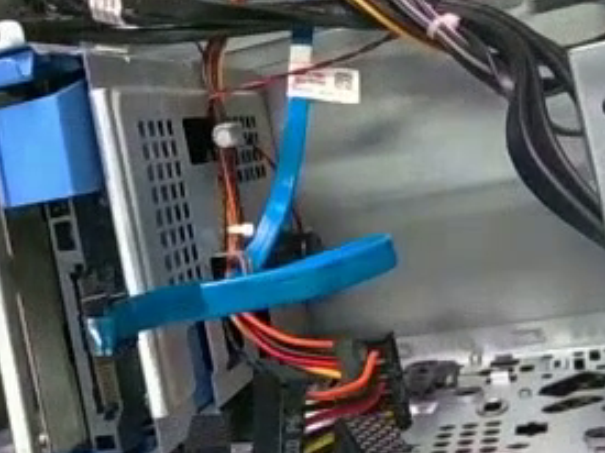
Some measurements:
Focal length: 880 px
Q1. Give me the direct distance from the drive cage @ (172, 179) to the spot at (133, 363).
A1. About 5.8 cm, straight-line.

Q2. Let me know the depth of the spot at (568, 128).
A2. Roughly 25.1 cm.

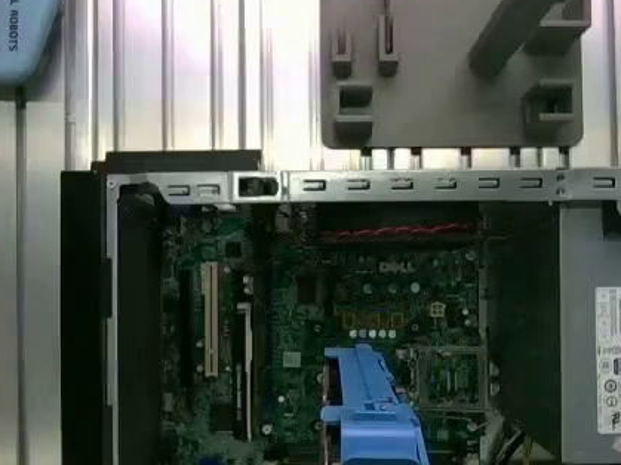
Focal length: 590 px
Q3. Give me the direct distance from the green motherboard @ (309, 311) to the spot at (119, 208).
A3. About 18.5 cm, straight-line.

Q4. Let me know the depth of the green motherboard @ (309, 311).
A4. Roughly 44.9 cm.

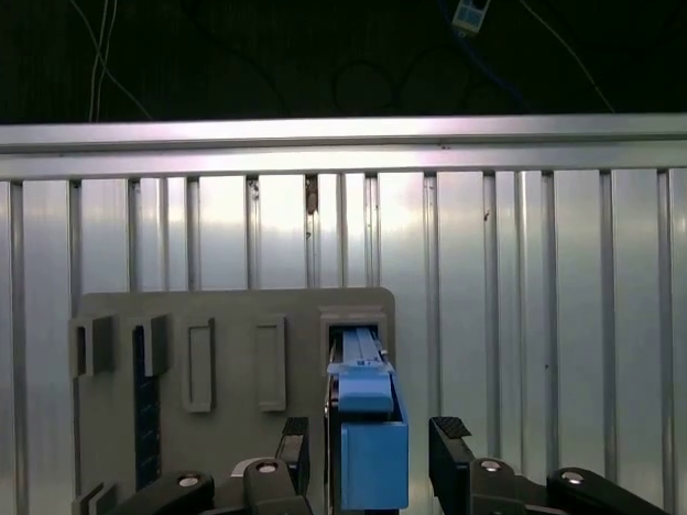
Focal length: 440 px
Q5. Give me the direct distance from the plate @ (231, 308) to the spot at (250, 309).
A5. About 1.2 cm, straight-line.

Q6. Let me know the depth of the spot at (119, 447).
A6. Roughly 28.2 cm.

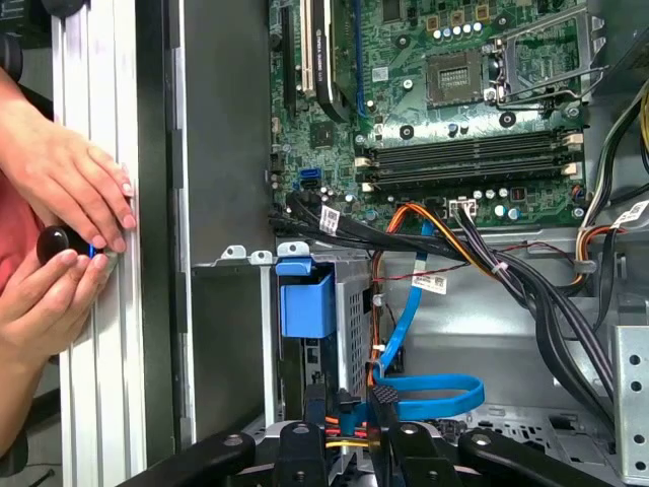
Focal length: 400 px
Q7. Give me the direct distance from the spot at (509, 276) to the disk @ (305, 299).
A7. About 13.3 cm, straight-line.

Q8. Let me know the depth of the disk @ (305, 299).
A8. Roughly 20.2 cm.

